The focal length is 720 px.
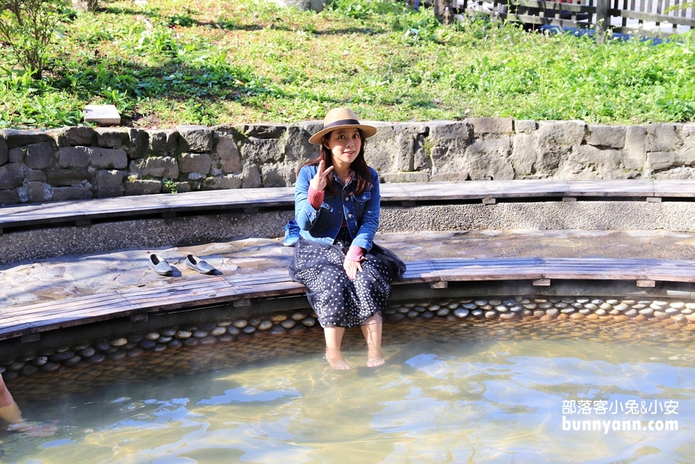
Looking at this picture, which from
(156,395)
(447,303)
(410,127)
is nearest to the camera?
(156,395)

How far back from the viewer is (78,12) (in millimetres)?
8406

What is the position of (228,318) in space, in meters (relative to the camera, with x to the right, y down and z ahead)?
(-0.67, 0.49, 4.04)

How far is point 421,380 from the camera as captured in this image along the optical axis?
3.75 meters

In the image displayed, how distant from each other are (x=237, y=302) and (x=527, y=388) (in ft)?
5.30

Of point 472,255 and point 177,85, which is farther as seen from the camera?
point 177,85

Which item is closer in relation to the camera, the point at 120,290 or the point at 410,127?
the point at 120,290

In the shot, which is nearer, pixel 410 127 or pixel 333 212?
pixel 333 212

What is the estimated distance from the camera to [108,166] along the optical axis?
5855 mm

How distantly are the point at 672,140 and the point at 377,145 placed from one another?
8.52 feet

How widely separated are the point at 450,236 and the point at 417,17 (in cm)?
470

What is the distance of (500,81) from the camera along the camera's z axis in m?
7.55

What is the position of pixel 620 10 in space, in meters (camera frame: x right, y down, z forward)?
(3.62, -2.93, 9.54)

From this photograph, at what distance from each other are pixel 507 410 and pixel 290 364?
1.17 m

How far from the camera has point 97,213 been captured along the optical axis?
202 inches

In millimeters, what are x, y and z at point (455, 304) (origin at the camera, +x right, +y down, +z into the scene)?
(653, 437, 4348)

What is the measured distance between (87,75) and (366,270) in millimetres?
4157

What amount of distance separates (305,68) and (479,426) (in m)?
5.22

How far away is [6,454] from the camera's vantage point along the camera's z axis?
2.98 m

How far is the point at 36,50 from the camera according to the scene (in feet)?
21.2

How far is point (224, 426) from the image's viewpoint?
332 centimetres

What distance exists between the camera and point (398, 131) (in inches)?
248

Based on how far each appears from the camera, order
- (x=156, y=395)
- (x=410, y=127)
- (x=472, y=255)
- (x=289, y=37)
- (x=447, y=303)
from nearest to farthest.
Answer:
(x=156, y=395) < (x=447, y=303) < (x=472, y=255) < (x=410, y=127) < (x=289, y=37)
